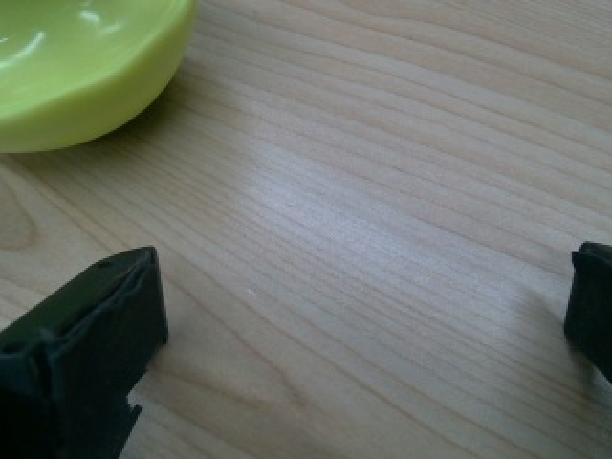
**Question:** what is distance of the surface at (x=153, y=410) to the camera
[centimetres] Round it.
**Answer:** ~9 centimetres

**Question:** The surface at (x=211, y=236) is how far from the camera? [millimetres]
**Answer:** ~113 millimetres

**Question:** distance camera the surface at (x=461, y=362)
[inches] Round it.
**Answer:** ~4 inches

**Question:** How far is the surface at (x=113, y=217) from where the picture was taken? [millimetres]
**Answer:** ~117 millimetres

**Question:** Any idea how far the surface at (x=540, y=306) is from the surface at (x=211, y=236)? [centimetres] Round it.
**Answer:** ~9 centimetres

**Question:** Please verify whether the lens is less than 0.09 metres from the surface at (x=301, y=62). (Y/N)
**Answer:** N

